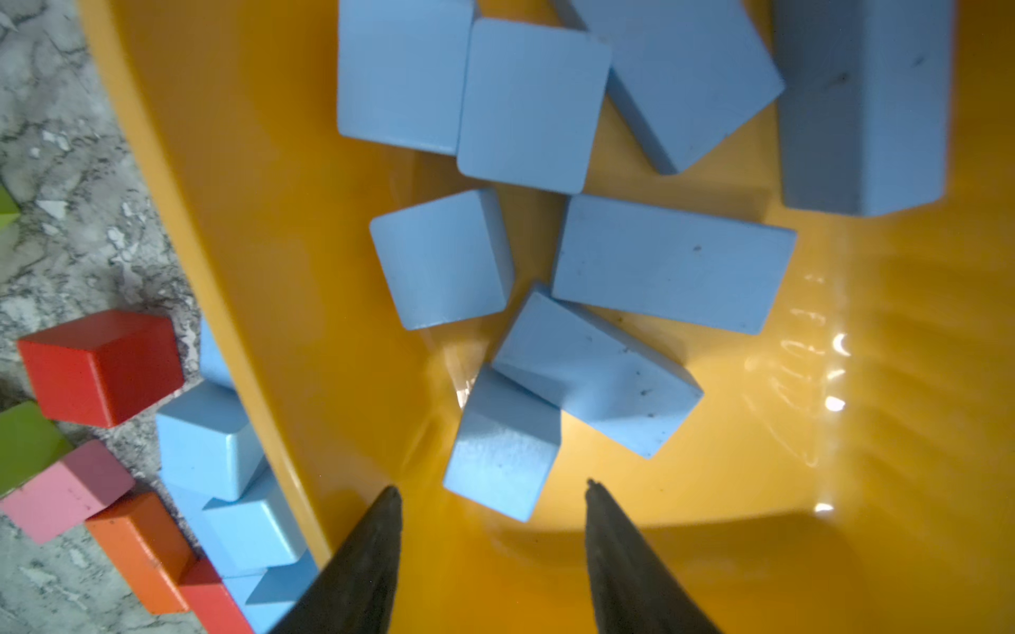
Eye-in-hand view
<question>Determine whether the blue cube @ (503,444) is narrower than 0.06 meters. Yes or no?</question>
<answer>yes</answer>
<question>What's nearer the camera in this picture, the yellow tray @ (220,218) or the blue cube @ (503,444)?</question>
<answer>the yellow tray</answer>
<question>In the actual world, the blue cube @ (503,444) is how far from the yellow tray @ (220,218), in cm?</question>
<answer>8.5 centimeters</answer>
